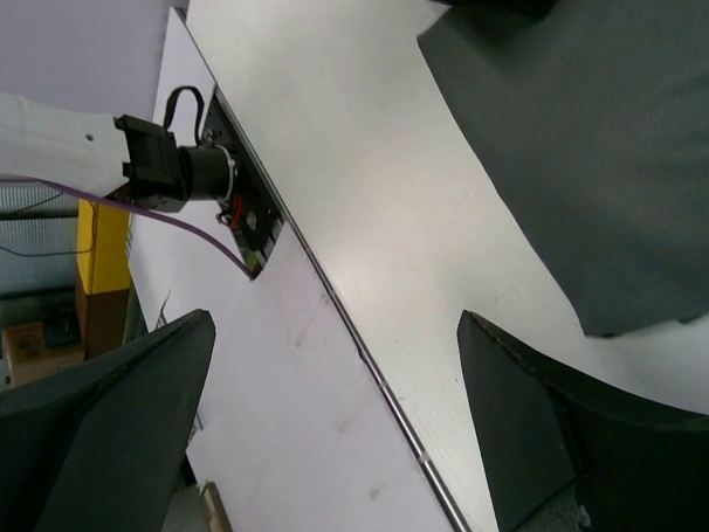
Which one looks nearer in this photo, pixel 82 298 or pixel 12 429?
pixel 12 429

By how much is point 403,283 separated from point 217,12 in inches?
16.89

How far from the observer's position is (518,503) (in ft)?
0.317

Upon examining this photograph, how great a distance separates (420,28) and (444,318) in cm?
19.9

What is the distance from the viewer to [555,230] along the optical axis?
0.800ft

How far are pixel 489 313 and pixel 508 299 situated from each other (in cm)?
1.8

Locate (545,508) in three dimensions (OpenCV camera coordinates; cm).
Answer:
(3.5, 4.5, 8.3)

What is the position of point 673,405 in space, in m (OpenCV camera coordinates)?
(0.151, 0.066, 0.214)

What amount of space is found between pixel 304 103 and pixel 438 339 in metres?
0.251

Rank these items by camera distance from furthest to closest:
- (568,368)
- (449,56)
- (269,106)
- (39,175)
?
(269,106) > (39,175) > (449,56) > (568,368)

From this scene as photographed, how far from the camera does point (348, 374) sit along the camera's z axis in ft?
1.359

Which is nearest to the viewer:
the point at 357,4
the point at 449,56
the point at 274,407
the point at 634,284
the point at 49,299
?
the point at 634,284

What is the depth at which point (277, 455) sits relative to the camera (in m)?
0.558

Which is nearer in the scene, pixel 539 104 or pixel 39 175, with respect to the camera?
pixel 539 104

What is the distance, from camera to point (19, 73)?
0.634 m

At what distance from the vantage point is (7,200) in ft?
12.114

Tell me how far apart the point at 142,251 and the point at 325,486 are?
2.244 feet

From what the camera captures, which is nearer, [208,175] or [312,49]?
[312,49]

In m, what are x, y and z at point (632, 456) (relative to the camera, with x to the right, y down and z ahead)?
(0.036, 0.024, 0.058)

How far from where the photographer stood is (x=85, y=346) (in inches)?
173.68

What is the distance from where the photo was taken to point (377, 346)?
0.384m

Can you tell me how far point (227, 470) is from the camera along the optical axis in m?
0.708

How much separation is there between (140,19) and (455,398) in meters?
0.675
